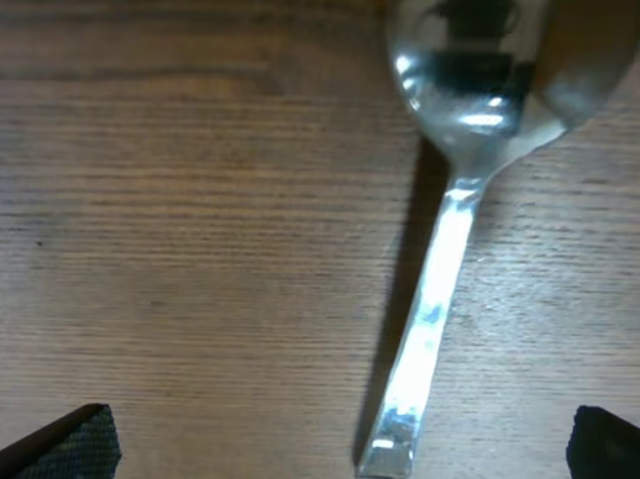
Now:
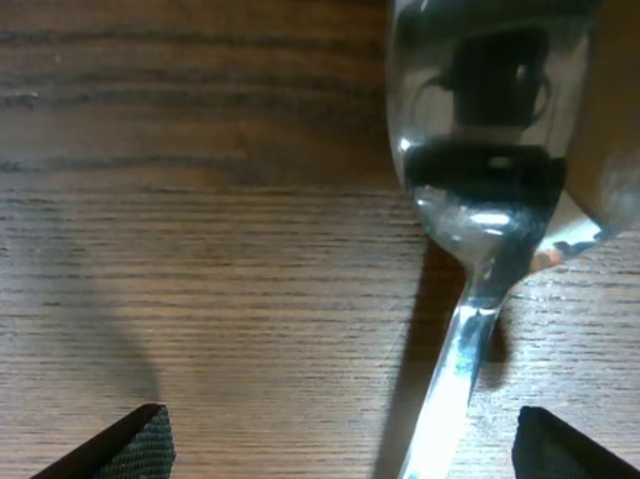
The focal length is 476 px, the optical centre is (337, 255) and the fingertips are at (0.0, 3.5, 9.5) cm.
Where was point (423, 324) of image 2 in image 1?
[416, 226]
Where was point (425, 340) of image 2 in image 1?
[417, 241]
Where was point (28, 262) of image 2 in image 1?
[82, 163]
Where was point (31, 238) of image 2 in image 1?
[85, 142]
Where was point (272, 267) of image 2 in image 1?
[288, 171]
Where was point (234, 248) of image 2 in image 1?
[256, 153]
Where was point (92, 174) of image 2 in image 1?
[137, 84]
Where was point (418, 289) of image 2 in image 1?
[412, 193]
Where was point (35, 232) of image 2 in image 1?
[89, 137]
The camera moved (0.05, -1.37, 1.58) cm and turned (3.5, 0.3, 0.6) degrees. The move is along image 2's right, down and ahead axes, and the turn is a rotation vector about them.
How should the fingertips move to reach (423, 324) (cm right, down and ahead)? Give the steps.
Match in image 1: (416, 226)
Lens distortion: small
Corrected for the turn = (416, 226) rotated by (-3.5, -0.3, -0.6) degrees = (413, 254)
Disparity in y = 254 - 324 = -70 px
Pixels from centre = 254 - 255 = -1 px
Depth = (focal length * move down - pixels from centre * move ahead) / disparity = (476 * (-1.37) - (-1) * 1.58) / (-70) = (-652.12 - (-1.58)) / (-70) = -650.54 / (-70) = 9.3 cm
Right of the camera = (x - centre x) * depth / focal length = (423 - 337) * 9.3 / 476 = 1.7 cm
Down from the camera = (y - centre y) * depth / focal length = (324 - 255) * 9.3 / 476 = 1.3 cm
Offset = (right, down, depth) - fingertips = (1.7, 1.3, 9.3) - (0.0, 3.5, 9.5) = (1.7, -2.2, -0.2) cm
Between the fingers? no
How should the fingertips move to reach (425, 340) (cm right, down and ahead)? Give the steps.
Match in image 1: (417, 241)
Lens distortion: small
Corrected for the turn = (417, 241) rotated by (-3.5, -0.3, -0.6) degrees = (414, 269)
Disparity in y = 269 - 340 = -71 px
Pixels from centre = 269 - 255 = 14 px
Depth = (focal length * move down - pixels from centre * move ahead) / disparity = (476 * (-1.37) - 14 * 1.58) / (-71) = (-652.12 - 22.12) / (-71) = -674.24 / (-71) = 9.5 cm
Right of the camera = (x - centre x) * depth / focal length = (425 - 337) * 9.5 / 476 = 1.8 cm
Down from the camera = (y - centre y) * depth / focal length = (340 - 255) * 9.5 / 476 = 1.7 cm
Offset = (right, down, depth) - fingertips = (1.8, 1.7, 9.5) - (0.0, 3.5, 9.5) = (1.8, -1.8, 0.0) cm
Between the fingers? maybe
